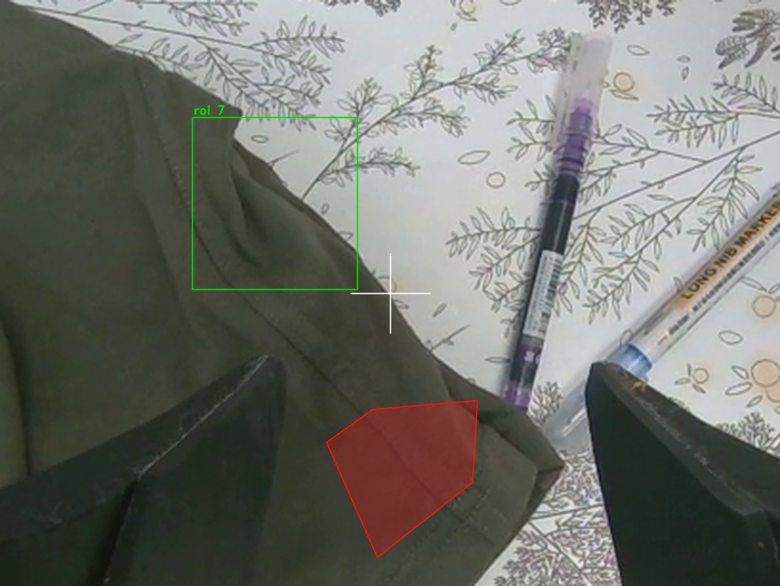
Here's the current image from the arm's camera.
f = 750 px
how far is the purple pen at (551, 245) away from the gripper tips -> From the fingertips, the distance to the purple pen at (551, 245) comes to 11.9 centimetres.
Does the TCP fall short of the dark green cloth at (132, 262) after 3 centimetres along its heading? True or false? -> true
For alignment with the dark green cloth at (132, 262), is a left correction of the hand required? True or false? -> true
